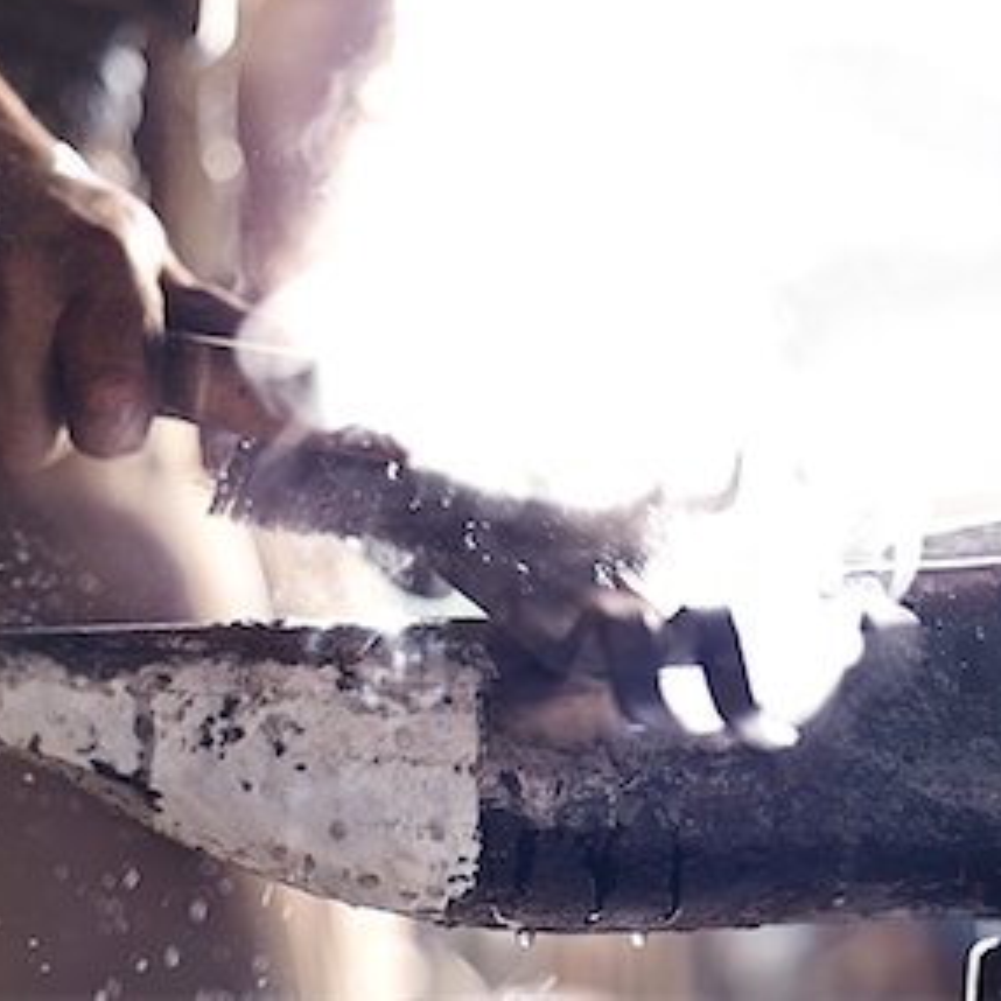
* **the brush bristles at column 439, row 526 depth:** 1188 mm
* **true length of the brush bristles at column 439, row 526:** 160 mm
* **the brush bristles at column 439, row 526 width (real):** 33 mm
